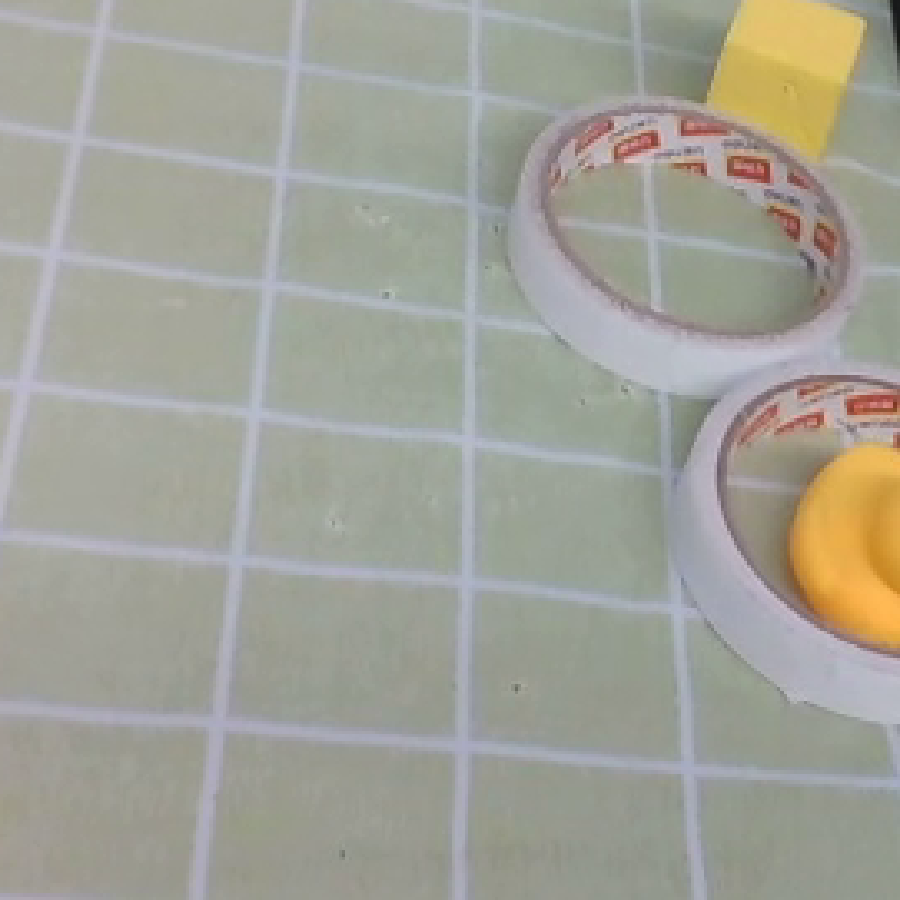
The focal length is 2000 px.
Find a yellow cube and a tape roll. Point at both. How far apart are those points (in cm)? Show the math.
Yellow cube: pixel (788, 61), depth ≈ 54.0 cm
Tape roll: pixel (655, 350), depth ≈ 48.8 cm
Difference in the image plane ≈ 8.5 cm
Depth difference = 54.0 - 48.8 = 5.2 cm
Distance = √(difference in the image plane² + depth difference²) = √(8.5² + 5.2²) = 10.0 cm
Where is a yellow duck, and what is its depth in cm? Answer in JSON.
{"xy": [891, 539], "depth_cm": 44.5}
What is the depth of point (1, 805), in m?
0.371
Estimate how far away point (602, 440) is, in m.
0.478
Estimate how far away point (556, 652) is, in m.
0.432
